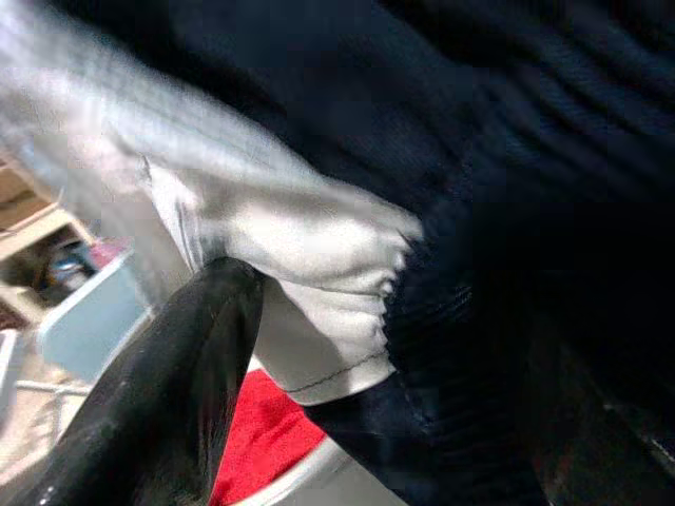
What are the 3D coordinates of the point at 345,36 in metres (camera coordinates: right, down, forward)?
(0.001, -0.034, 0.067)

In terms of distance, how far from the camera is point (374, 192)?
0.081 metres

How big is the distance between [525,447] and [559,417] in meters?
0.013

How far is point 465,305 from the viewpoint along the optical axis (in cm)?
8.8

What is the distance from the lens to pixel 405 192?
79mm

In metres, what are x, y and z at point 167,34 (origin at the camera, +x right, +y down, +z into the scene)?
(-0.029, -0.037, 0.071)

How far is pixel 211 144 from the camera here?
0.077m

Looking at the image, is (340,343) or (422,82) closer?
(422,82)

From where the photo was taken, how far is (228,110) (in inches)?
3.03

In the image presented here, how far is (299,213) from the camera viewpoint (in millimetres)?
85

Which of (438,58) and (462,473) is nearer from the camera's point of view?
(438,58)

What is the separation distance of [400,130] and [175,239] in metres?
0.055

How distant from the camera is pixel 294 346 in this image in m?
0.111

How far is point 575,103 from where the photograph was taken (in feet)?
0.203

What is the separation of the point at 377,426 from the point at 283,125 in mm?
83

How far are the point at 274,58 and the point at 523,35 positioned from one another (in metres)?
0.039

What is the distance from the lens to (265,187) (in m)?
0.080

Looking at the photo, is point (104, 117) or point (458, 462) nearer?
point (104, 117)

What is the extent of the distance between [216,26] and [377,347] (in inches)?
2.95

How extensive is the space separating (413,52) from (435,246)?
3.5 centimetres

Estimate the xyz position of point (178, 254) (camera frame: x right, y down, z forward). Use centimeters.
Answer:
(-3.9, 0.0, 10.2)
